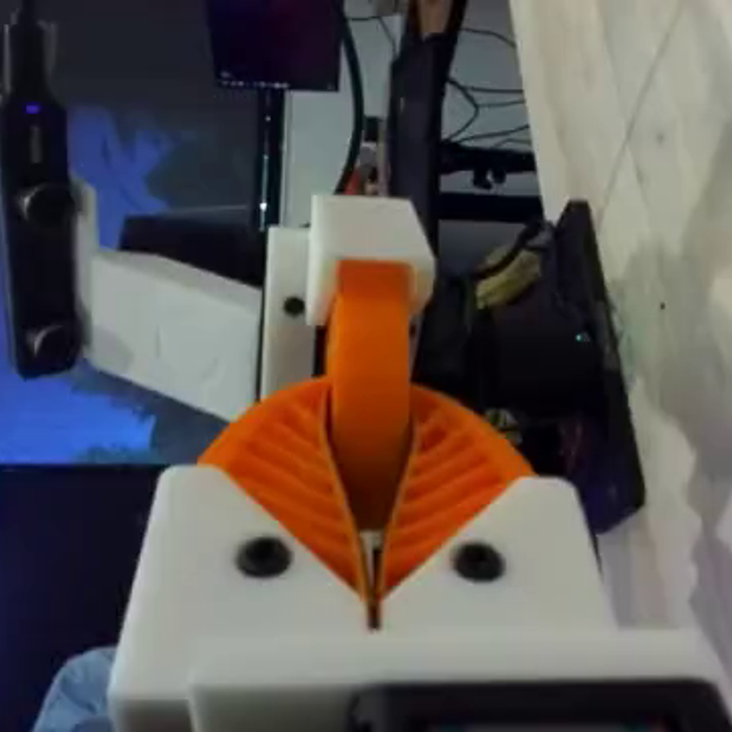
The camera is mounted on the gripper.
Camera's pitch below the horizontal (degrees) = 7
